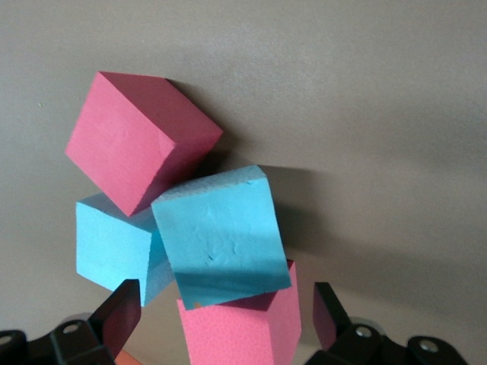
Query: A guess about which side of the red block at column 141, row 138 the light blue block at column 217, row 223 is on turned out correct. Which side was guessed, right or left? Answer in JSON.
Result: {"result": "right"}
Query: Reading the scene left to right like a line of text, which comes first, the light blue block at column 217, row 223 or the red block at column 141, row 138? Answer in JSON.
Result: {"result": "the red block"}
